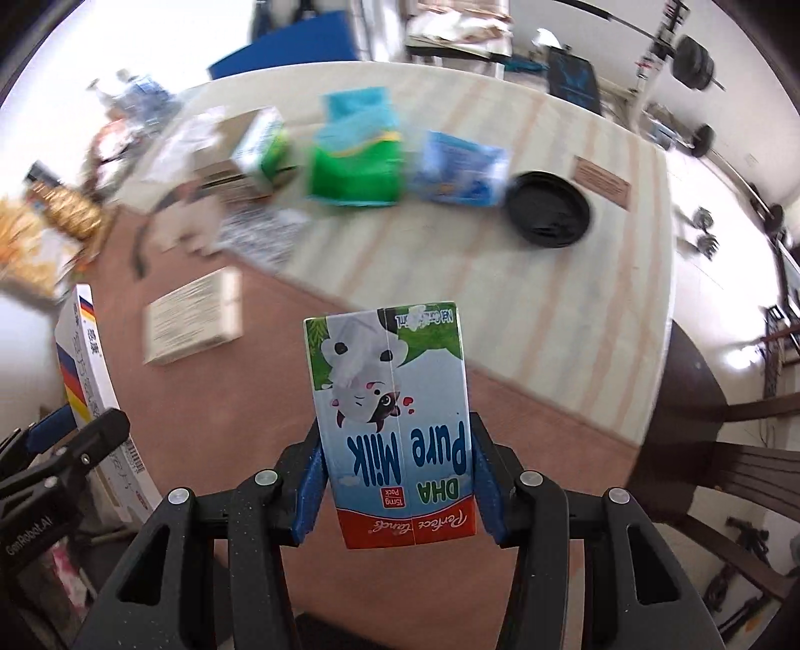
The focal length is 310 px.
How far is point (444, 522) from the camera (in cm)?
9.0
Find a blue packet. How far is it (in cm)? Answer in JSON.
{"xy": [460, 170], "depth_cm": 24.3}
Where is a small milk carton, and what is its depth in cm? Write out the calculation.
Position in the image: (395, 425)
Edges: (320, 436), (469, 418)
Size in pixels = sqrt((469 - 320)^2 + (436 - 418)^2) = 150 px
Physical size: about 4.8 cm
Depth = focal length * physical size / size in pixels = 310 * 4.8 / 150 = 9.9 cm
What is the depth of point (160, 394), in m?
0.268
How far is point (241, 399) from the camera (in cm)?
25.3
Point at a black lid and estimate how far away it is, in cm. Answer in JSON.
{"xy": [547, 208], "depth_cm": 24.2}
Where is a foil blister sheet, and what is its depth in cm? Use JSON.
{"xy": [260, 235], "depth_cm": 29.0}
